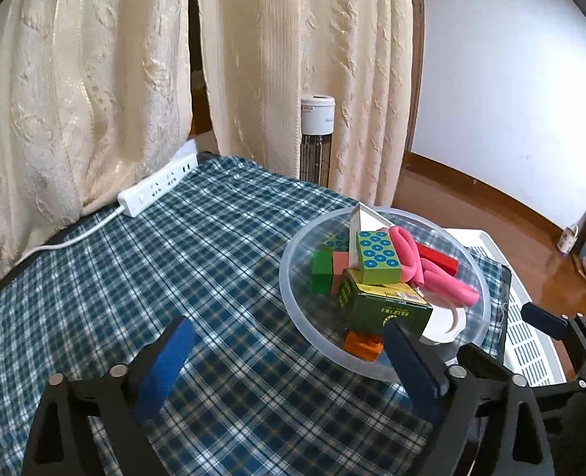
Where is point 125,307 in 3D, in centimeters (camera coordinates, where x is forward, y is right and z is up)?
(23.2, -19.0, -7.7)

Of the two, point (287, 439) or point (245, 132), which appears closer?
point (287, 439)

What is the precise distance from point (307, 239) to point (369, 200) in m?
1.187

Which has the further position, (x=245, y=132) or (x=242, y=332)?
(x=245, y=132)

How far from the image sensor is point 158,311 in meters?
0.230

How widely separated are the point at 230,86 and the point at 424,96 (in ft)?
7.279

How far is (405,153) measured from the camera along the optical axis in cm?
225.7

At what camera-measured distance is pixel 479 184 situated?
1985 mm

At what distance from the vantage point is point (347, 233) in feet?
0.978

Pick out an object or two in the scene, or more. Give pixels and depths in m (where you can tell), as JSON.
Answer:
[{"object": "blue plaid tablecloth", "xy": [131, 281], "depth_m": 0.261}, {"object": "white power strip", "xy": [156, 185], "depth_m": 0.399}, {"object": "clear plastic bowl", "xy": [298, 293]}]

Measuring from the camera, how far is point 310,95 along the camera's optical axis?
0.597m

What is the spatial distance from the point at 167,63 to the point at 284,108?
288 mm

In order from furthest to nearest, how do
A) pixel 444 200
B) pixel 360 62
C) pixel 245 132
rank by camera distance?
pixel 444 200 → pixel 360 62 → pixel 245 132

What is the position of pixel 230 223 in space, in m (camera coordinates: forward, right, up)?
(0.344, -0.087, 0.020)

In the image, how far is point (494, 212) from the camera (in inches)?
70.28

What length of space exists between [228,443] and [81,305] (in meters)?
0.246

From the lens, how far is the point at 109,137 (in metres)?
0.362

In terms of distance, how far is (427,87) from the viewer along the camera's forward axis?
1.820 m
